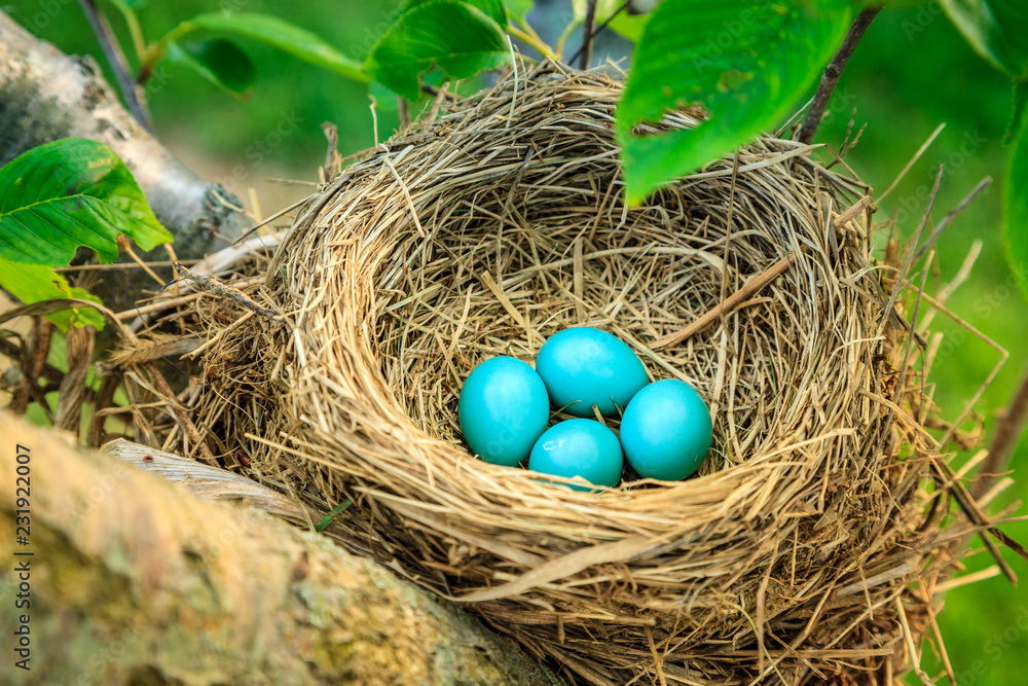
Is the twig seen at (729, 302) nearer to the camera than the thin branch seen at (225, 291), or the other way round? -> The thin branch.
Can I get the width of the blue egg seen at (589, 371)? No need to be exact. -> 2 cm.
Guess how far the blue egg seen at (589, 371) is from the lens. No need to be exact. -> 21 cm.
Actual length of the twig seen at (729, 302), please. No need to be exact. -> 4 cm.
